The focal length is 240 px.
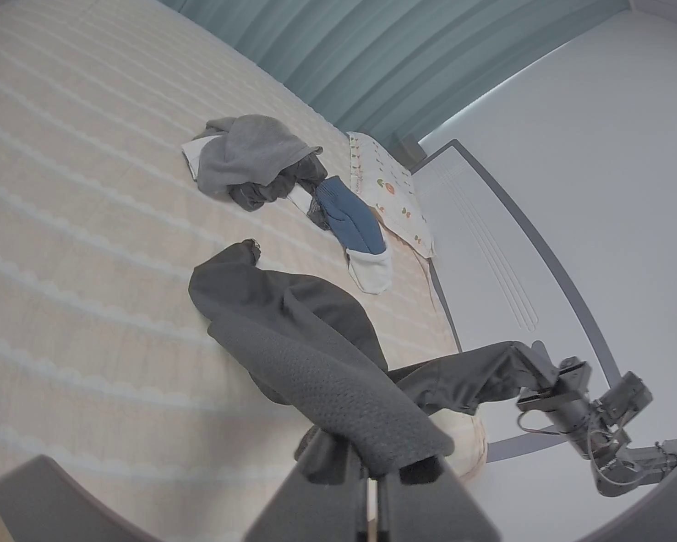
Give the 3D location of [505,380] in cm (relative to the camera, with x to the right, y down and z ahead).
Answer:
(18.0, 12.3, 20.8)

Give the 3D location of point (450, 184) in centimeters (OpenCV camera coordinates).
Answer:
(55.6, -44.1, 107.0)

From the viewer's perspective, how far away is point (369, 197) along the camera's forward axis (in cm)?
76.9

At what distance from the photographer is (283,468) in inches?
9.35

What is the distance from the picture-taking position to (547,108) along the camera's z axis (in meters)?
0.770

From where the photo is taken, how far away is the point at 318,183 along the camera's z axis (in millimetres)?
544

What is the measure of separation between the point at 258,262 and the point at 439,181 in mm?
1100

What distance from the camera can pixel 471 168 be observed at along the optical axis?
100.4 cm

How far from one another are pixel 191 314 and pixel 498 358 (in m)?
0.364

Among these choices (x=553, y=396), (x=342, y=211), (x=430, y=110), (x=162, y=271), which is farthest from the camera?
(x=430, y=110)

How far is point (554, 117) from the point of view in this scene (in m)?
0.725

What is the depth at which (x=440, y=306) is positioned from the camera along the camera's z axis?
0.821 m

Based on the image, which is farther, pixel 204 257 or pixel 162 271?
pixel 204 257

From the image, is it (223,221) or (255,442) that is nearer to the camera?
(255,442)

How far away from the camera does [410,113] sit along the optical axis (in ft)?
4.535

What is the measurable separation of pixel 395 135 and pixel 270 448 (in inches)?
71.28

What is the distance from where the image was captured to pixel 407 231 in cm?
87.7

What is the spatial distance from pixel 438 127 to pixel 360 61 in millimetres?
699

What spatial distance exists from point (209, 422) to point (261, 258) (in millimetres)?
255

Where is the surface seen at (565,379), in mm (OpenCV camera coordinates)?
(248, 123, 176)

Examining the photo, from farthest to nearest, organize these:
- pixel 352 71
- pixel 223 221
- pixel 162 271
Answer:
pixel 352 71, pixel 223 221, pixel 162 271

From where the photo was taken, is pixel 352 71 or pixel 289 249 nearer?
pixel 289 249

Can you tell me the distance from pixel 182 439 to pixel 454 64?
1.896m
